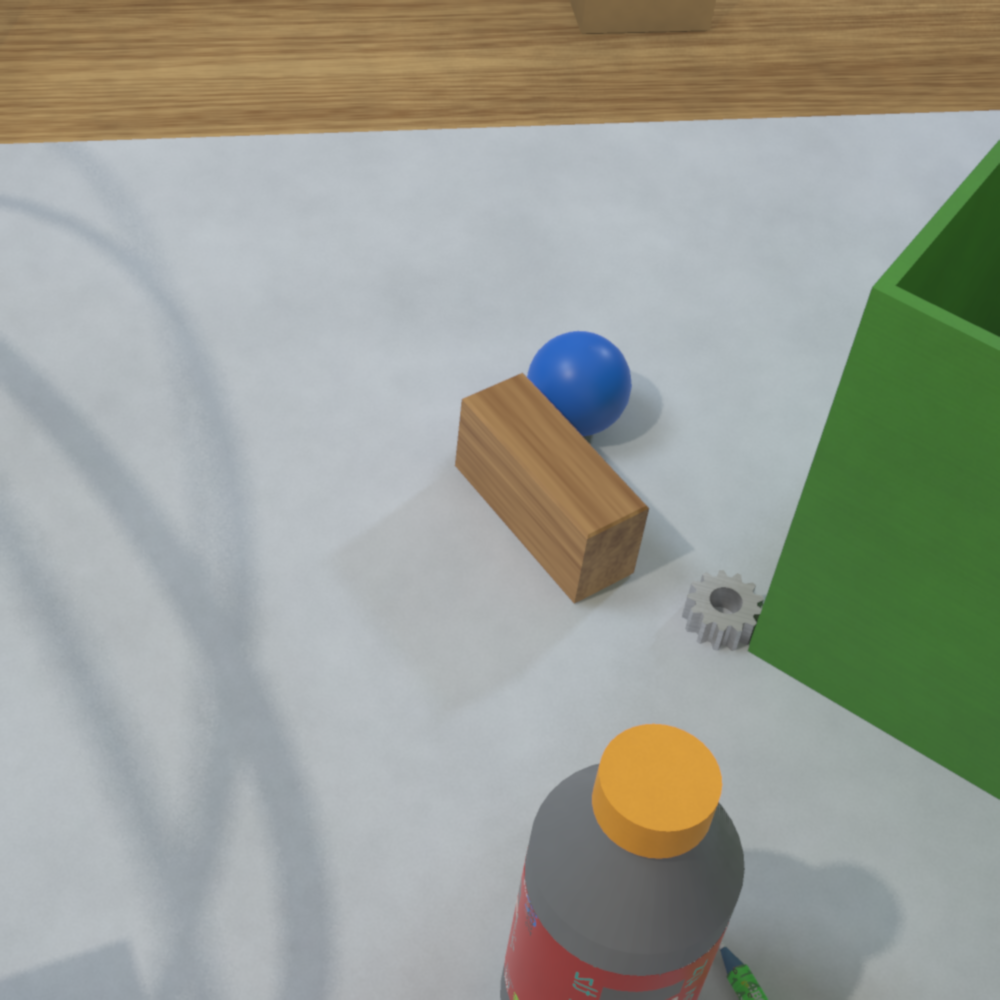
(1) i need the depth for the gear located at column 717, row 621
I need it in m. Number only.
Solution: 0.579
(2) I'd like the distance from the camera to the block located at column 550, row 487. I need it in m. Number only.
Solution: 0.577
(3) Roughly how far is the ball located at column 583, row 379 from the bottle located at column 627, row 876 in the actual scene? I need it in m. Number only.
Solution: 0.247
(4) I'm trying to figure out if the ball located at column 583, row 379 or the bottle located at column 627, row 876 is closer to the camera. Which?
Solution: bottle
